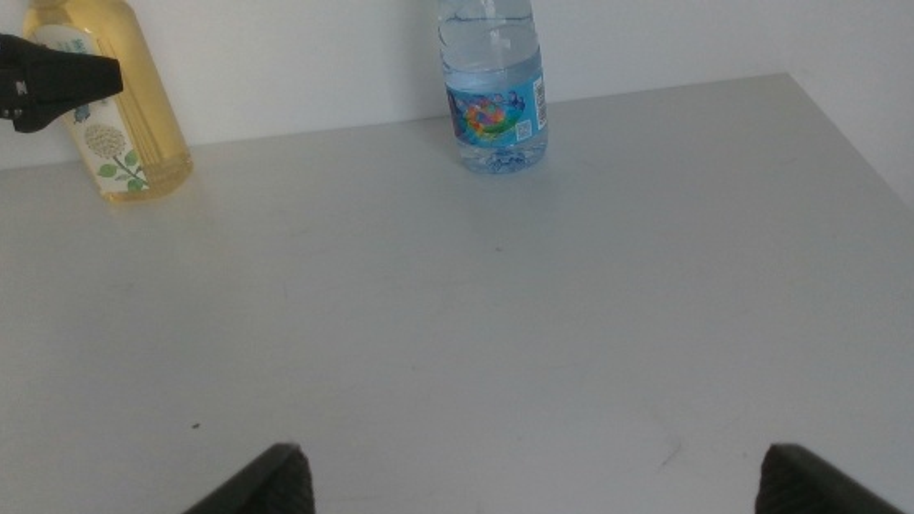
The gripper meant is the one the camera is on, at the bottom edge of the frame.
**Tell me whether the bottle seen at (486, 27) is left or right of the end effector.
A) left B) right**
A

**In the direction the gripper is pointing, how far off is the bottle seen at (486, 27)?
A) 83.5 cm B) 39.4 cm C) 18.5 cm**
B

